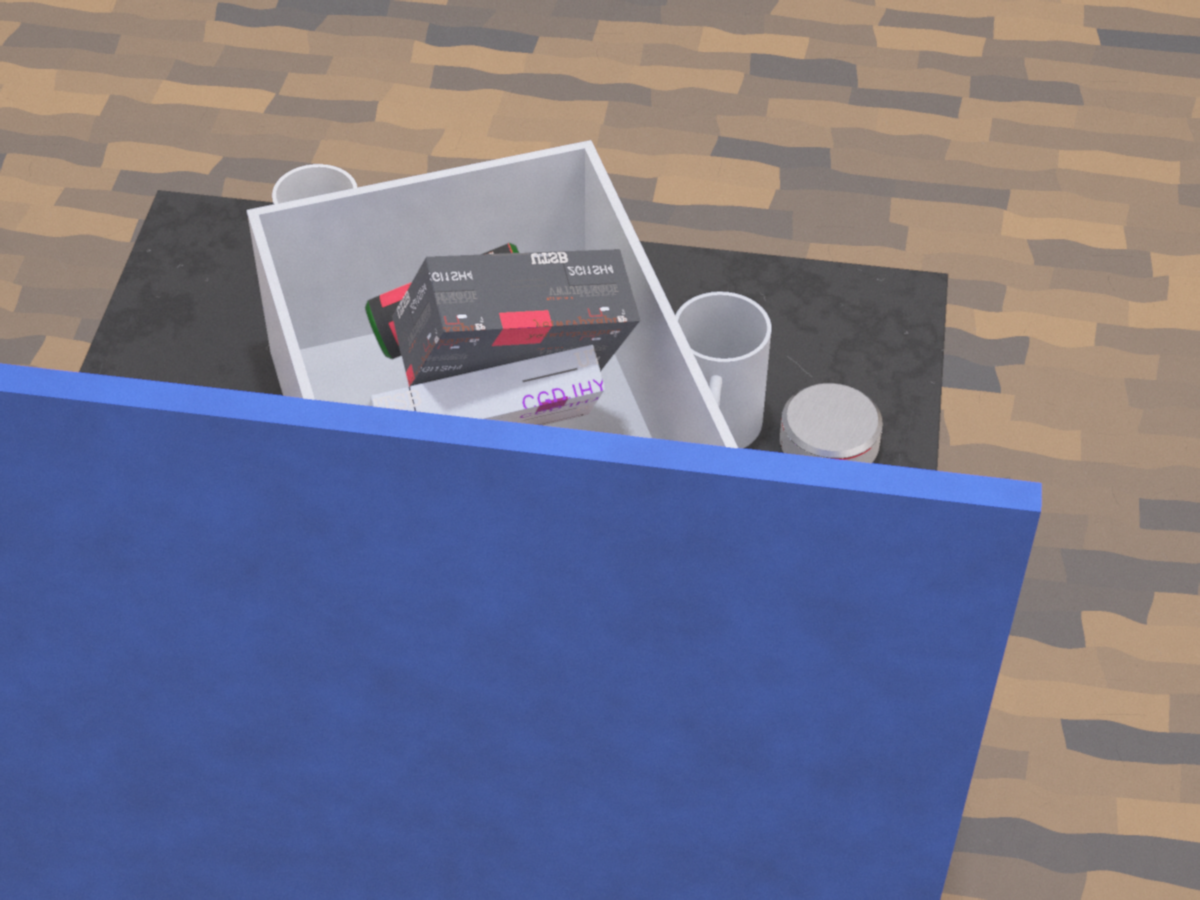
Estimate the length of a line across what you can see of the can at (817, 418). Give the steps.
True size ~ 8.4 cm
Endpoints: (782, 415), (881, 426)
Size in the image = sqrt((881 - 782)**2 + (426 - 415)**2) = 100 px
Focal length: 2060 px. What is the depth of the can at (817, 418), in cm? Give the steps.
Distance from the camera = focal length * true size / size in the image = 2060 * 8.4 / 100 = 173.0 cm
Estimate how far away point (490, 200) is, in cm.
178.1
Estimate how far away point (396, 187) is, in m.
1.738
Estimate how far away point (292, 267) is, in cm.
176.8
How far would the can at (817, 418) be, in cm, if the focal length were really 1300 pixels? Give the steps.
Distance from the camera = focal length * true size / size in the image = 1300 * 8.4 / 100 = 109.2 cm
